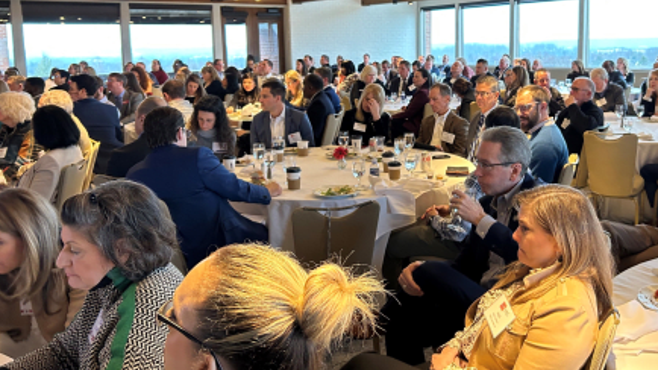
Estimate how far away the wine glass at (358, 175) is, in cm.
382.8
